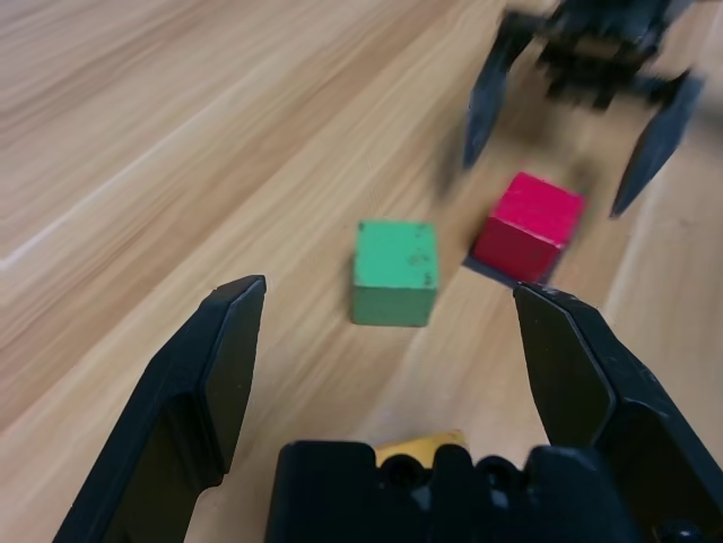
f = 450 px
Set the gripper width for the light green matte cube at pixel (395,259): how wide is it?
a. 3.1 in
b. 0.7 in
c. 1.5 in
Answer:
c
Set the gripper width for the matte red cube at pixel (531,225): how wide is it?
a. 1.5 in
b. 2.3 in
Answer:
a
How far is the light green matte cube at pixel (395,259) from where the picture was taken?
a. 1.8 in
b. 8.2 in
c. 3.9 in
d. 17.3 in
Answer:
b
